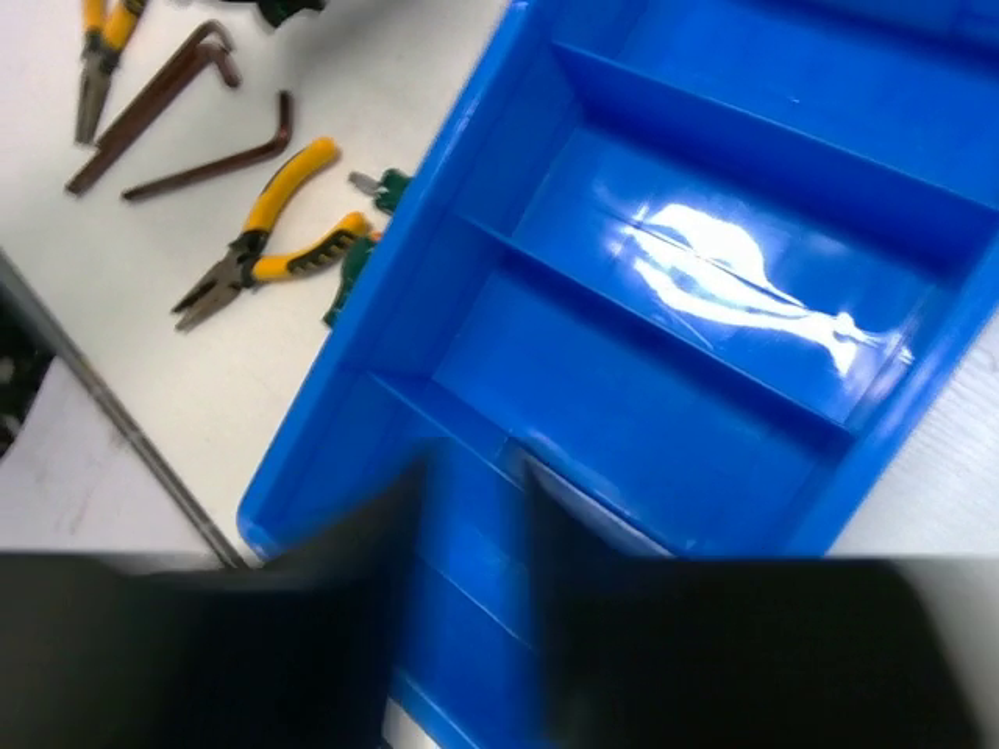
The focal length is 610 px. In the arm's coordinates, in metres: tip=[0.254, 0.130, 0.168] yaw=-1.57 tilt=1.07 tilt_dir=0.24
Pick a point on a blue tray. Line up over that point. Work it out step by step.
Blue tray: pixel (684, 264)
Going straight down, the gripper lands at: (616, 457)
Gap right in the picture ≈ 0.034 m
Gap up in the picture ≈ 0.090 m
Picture right, in the arm's axes = (cos(yaw), sin(yaw)) = (cos(-1.57), sin(-1.57)) = (0.001, -1.000)
Picture up, in the arm's axes = (-sin(yaw), cos(yaw)) = (1.000, 0.001)
Move = gap right × picture right + gap up × picture up = 0.034 × (0.001, -1.000) + 0.090 × (1.000, 0.001) = (0.090, -0.034) m
New position = tip + move = (0.254, 0.130) + (0.090, -0.034) = (0.344, 0.096) m
Distance to move = √(0.090² + (-0.034)²) = 0.096 m
Lined up before moving (within 0.02 m)? 0.096 ≥ 0.02, so no
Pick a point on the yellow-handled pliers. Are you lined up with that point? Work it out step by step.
Yellow-handled pliers: pixel (244, 269)
Going straight down, the gripper lands at: (616, 457)
Gap right in the picture ≈ -0.233 m
Gap up in the picture ≈ 0.118 m
Picture right, in the arm's axes = (cos(yaw), sin(yaw)) = (cos(-1.57), sin(-1.57)) = (0.001, -1.000)
Picture up, in the arm's axes = (-sin(yaw), cos(yaw)) = (1.000, 0.001)
Move = gap right × picture right + gap up × picture up = -0.233 × (0.001, -1.000) + 0.118 × (1.000, 0.001) = (0.118, 0.233) m
New position = tip + move = (0.254, 0.130) + (0.118, 0.233) = (0.372, 0.363) m
Distance to move = √(0.118² + 0.233²) = 0.261 m
Lined up (within 0.02 m)? 0.261 ≥ 0.02, so no
